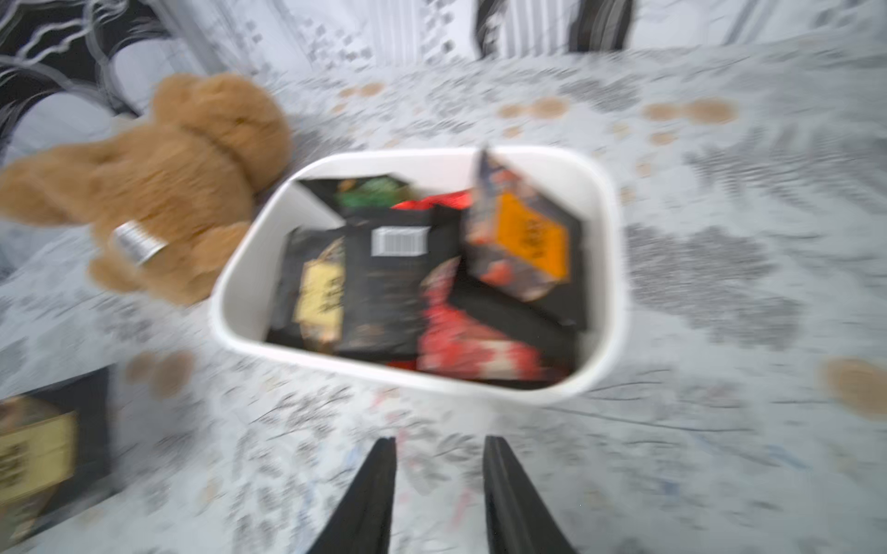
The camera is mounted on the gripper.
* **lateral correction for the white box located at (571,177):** right
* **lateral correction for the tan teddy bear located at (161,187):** left
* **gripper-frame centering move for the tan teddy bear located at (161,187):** 8.0 in left, then 1.6 in up
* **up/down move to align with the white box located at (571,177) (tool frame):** 2.0 in up
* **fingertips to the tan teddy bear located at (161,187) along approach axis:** 6.4 in
